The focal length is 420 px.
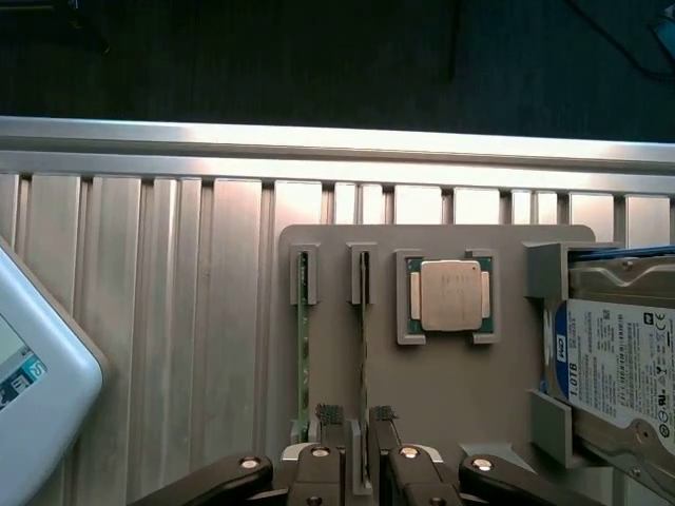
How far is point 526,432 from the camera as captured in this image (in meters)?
0.27

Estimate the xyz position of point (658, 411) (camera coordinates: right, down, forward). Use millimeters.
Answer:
(135, 65, 173)

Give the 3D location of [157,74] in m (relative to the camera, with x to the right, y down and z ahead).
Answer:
(-0.483, -0.496, 1.111)

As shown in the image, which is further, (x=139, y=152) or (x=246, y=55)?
(x=246, y=55)

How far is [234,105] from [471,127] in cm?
65.1

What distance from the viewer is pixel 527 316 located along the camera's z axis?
26.9 centimetres

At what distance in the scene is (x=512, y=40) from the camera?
1.17 meters

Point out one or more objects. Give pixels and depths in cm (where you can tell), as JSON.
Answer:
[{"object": "near-black floor", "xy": [317, 54], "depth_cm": 113.7}, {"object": "ram", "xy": [364, 328]}, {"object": "hard drive", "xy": [618, 370], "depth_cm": 19.5}]

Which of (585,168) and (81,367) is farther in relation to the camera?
(585,168)

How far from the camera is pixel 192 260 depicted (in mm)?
273

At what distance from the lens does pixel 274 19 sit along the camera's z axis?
114.0 cm

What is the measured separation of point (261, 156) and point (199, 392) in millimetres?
161

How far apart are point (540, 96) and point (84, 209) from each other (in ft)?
4.05

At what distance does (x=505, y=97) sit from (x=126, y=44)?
105.3 centimetres

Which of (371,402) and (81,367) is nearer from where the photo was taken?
(81,367)

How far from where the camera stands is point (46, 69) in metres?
1.10

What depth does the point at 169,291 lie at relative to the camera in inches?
10.67

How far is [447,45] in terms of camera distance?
1.16 meters
